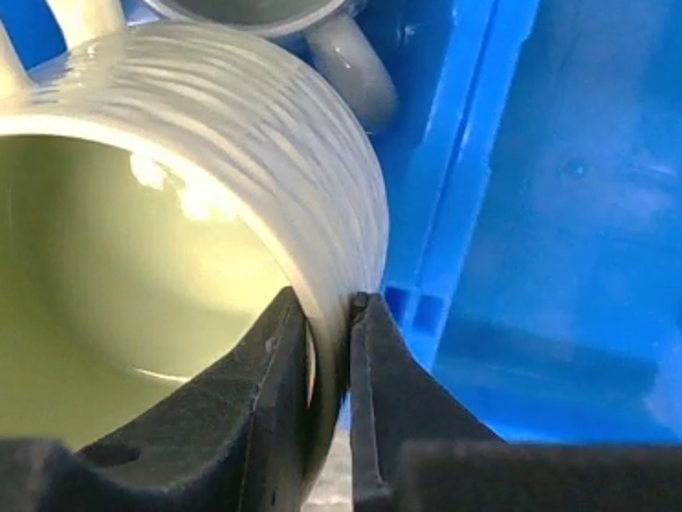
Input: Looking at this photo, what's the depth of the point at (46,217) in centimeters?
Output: 18 cm
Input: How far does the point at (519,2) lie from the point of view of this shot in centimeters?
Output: 21 cm
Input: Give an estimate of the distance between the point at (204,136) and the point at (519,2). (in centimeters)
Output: 12 cm
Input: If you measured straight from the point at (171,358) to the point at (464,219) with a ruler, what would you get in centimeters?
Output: 9 cm
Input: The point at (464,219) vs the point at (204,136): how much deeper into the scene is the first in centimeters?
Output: 10 cm
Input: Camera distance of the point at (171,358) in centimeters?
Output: 19 cm
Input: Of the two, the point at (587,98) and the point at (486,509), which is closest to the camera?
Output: the point at (486,509)
